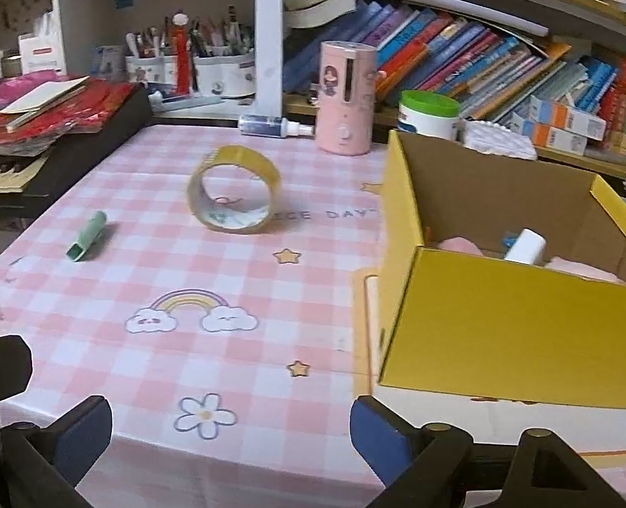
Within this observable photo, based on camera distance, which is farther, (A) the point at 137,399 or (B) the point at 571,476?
(A) the point at 137,399

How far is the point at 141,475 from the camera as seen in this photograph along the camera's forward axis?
0.269 m

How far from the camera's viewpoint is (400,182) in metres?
0.350

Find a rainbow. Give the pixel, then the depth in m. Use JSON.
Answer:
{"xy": [192, 296], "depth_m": 0.382}

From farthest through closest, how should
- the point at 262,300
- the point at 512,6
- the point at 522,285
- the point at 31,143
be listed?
1. the point at 512,6
2. the point at 31,143
3. the point at 262,300
4. the point at 522,285

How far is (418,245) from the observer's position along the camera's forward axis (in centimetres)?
25.8

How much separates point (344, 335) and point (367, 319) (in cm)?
3.1

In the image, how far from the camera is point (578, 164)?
747mm

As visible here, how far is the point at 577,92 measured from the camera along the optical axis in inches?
29.07

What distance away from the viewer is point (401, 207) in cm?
33.7

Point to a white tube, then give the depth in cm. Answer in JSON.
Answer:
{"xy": [525, 246], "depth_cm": 40.4}

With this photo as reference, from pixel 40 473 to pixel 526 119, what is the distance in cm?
86.0

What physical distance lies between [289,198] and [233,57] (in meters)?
0.456

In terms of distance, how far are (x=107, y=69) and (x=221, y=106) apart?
265mm

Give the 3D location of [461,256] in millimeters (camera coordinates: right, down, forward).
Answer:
(85, 0, 256)

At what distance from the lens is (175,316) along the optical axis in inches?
14.16

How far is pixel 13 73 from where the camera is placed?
0.857 m

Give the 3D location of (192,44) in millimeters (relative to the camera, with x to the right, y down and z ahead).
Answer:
(-226, -428, 843)

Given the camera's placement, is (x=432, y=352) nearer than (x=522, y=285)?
No
